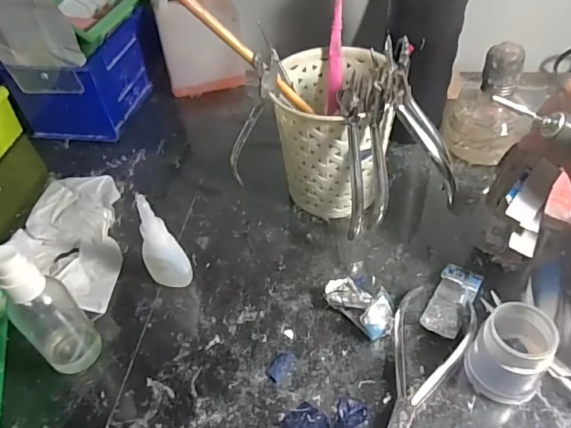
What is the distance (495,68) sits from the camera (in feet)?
1.282

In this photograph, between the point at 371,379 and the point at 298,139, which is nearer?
the point at 371,379

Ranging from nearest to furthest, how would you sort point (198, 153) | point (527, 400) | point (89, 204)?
point (527, 400), point (89, 204), point (198, 153)

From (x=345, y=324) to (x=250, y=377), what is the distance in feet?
0.248

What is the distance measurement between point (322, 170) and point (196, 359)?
16.8 cm

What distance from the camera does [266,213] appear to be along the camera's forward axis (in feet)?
1.343

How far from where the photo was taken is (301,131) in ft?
1.108

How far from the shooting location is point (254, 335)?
0.326 metres

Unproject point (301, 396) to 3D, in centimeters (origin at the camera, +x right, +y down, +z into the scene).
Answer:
(1.0, 11.6, 29.2)

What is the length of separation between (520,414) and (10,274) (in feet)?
1.009

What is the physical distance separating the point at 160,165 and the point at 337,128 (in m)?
0.215

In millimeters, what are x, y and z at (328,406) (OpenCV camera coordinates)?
(27, 120, 286)

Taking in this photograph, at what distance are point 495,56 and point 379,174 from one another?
164mm

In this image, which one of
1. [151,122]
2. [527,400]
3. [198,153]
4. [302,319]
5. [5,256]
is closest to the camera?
[5,256]

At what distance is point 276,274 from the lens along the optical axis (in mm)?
361

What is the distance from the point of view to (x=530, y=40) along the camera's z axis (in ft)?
1.814

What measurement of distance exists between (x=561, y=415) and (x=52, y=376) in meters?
0.324

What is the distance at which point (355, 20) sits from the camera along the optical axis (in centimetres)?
55.3

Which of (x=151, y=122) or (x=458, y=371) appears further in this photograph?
(x=151, y=122)

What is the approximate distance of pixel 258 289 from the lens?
0.353 m

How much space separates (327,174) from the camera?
360 millimetres

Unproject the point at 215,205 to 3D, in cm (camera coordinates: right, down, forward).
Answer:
(-6.5, -0.8, 42.3)
